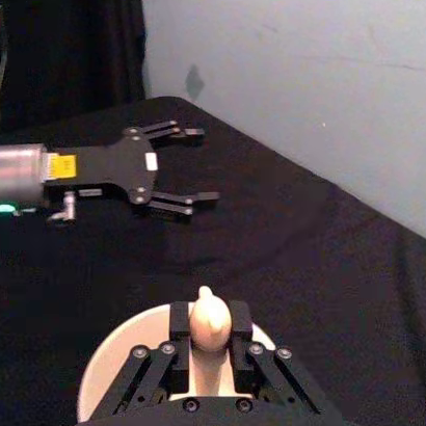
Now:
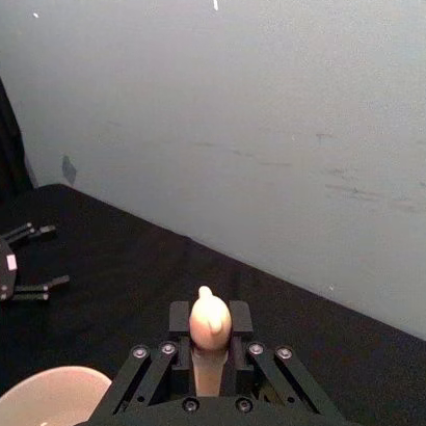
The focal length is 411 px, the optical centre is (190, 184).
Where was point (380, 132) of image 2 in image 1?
out of view
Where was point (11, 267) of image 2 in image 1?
[151, 167]
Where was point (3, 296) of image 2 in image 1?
[139, 199]
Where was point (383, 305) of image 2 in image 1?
out of view
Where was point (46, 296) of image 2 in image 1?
[189, 211]
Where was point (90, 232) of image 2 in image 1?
[214, 154]
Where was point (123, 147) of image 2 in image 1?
[274, 60]
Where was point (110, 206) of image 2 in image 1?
[236, 130]
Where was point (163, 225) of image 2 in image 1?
[301, 163]
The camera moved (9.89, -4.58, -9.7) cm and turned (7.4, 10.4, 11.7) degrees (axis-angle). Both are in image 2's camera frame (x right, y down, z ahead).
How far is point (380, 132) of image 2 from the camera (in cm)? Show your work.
Same point in image 1: out of view, so can't triangulate
Depth ≈ 39.1 cm
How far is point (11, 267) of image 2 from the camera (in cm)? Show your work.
Same point in image 1: (151, 167)
Lens distortion: small
Corrected for the turn = (151, 167) rotated by (-7.4, -10.4, -11.7) degrees = (76, 237)
Disparity in x = 76 − 11 = 65 px
Pixels from centre = 76 − 190 = -114 px
Depth = (focal length × move right − pixels from centre × move ahead) / disparity = (411 × 9.89 − (-114) × (-9.7)) / 65 = (4064.79 − 1105.8) / 65 = 2958.99 / 65 = 45.5 cm
